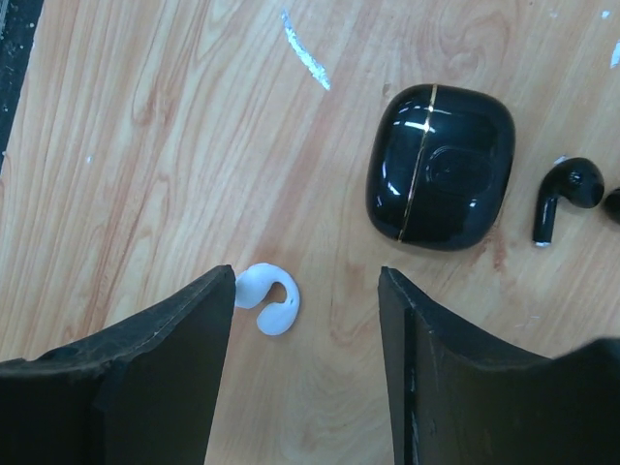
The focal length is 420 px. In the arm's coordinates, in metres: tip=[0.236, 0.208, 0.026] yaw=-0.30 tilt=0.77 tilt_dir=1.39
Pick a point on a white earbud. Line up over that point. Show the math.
White earbud: pixel (263, 275)
Spot straight below the gripper: (307, 271)
Gap right in the image ≈ -0.017 m
Gap up in the image ≈ -0.001 m
Image right, in the arm's axes = (cos(yaw), sin(yaw)) = (cos(-0.30), sin(-0.30)) = (0.955, -0.296)
Image up, in the arm's axes = (-sin(yaw), cos(yaw)) = (0.296, 0.955)
Move = gap right × image right + gap up × image up = -0.017 × (0.955, -0.296) + (-0.001) × (0.296, 0.955) = (-0.017, 0.004) m
Target = tip + move = (0.236, 0.208) + (-0.017, 0.004) = (0.219, 0.212) m
Distance to move = √((-0.017)² + 0.004²) = 0.017 m
Lined up to begin with (within 0.02 m)? 0.017 < 0.02, so yes
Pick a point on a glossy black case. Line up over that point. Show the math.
Glossy black case: pixel (446, 136)
Spot straight below the gripper: (307, 271)
Gap right in the image ≈ 0.047 m
Gap up in the image ≈ 0.048 m
Image right, in the arm's axes = (cos(yaw), sin(yaw)) = (cos(-0.30), sin(-0.30)) = (0.955, -0.296)
Image up, in the arm's axes = (-sin(yaw), cos(yaw)) = (0.296, 0.955)
Move = gap right × image right + gap up × image up = 0.047 × (0.955, -0.296) + 0.048 × (0.296, 0.955) = (0.059, 0.032) m
Target = tip + move = (0.236, 0.208) + (0.059, 0.032) = (0.295, 0.240) m
Distance to move = √(0.059² + 0.032²) = 0.067 m
Lined up to begin with (within 0.02 m)? 0.067 ≥ 0.02, so no
